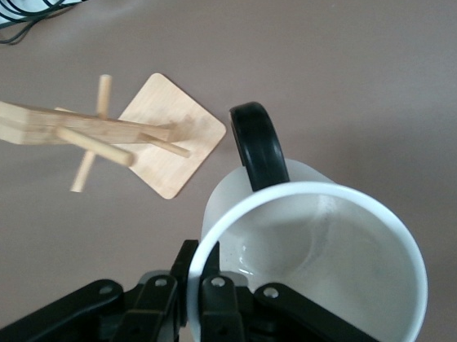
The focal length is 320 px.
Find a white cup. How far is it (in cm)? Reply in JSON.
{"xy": [309, 234], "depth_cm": 20.4}
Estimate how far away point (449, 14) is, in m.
0.479
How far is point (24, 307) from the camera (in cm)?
58.9
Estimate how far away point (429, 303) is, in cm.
49.2
